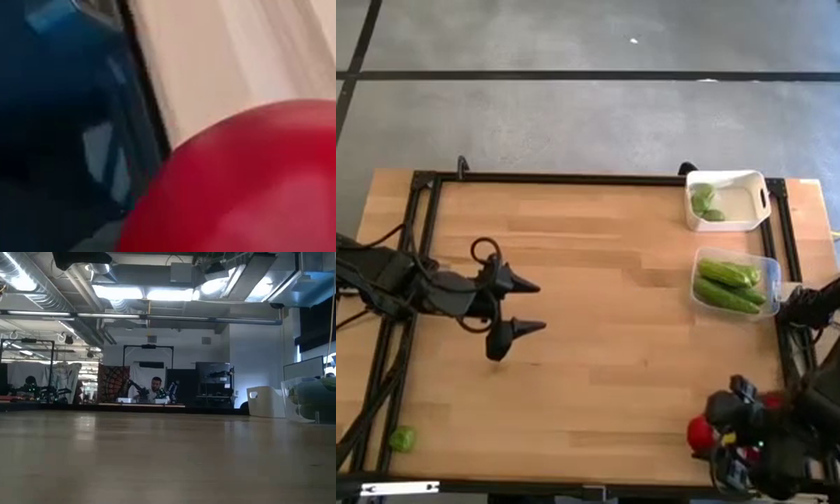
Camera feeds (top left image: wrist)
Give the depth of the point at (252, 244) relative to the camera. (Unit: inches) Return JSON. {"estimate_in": 2.6}
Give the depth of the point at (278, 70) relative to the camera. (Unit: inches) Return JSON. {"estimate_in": 11.4}
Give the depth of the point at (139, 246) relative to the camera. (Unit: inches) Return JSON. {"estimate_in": 3.1}
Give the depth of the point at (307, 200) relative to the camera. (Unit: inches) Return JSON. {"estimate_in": 2.6}
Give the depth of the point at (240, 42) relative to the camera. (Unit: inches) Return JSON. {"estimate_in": 12.0}
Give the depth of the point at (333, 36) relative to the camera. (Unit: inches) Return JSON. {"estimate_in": 11.0}
